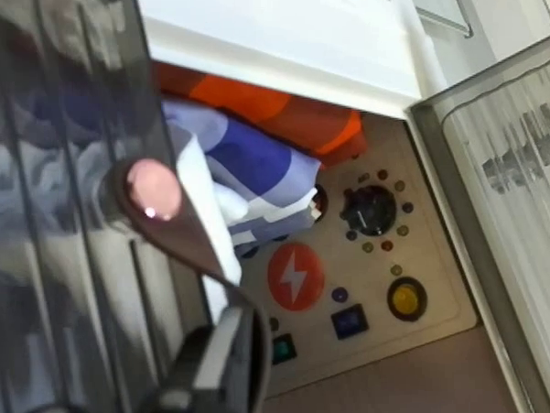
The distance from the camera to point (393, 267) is thirty-five centimetres.
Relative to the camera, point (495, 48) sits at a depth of sixty-eight centimetres.
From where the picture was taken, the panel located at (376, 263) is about thirty-five centimetres away.
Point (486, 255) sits thirty-two centimetres from the camera.
